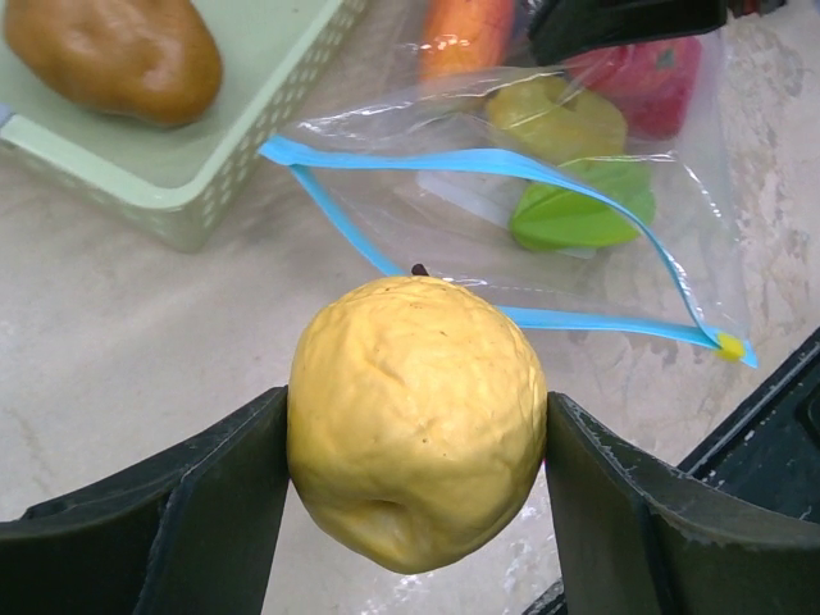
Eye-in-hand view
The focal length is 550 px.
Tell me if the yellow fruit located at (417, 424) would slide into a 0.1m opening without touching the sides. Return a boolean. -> True
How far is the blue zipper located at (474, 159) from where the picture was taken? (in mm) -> Somewhere near 218mm.
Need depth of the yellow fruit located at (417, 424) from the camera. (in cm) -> It's 11.4cm away.
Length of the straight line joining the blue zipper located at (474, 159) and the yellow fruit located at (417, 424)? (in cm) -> I get 13.4cm.
